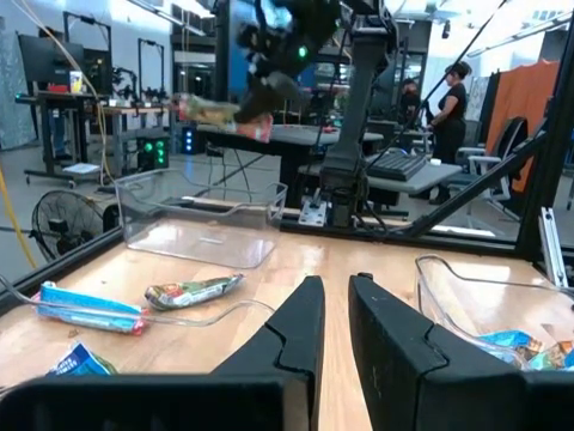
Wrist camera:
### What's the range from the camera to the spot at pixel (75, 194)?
182.9 centimeters.

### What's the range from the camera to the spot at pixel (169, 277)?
55.1 centimeters.

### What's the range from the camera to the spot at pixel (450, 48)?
444.3 centimeters.

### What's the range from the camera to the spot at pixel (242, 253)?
61.1 centimeters.

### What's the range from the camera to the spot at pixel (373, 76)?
72.4 centimeters.

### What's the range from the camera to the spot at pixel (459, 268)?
67.0 centimeters.

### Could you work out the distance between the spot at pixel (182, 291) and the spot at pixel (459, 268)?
47.2 centimeters.

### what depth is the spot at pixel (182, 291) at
48.1 centimeters.

